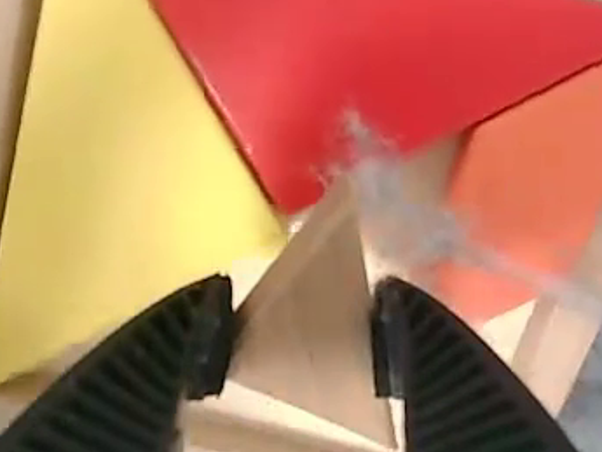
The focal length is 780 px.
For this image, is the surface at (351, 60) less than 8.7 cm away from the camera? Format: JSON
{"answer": false}
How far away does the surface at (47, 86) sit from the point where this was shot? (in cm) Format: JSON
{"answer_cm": 13.7}
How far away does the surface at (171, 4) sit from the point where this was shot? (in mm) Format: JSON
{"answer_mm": 128}
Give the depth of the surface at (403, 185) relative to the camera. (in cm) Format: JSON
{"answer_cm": 14.0}
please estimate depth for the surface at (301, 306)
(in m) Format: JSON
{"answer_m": 0.119}
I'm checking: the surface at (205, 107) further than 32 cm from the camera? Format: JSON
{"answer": false}
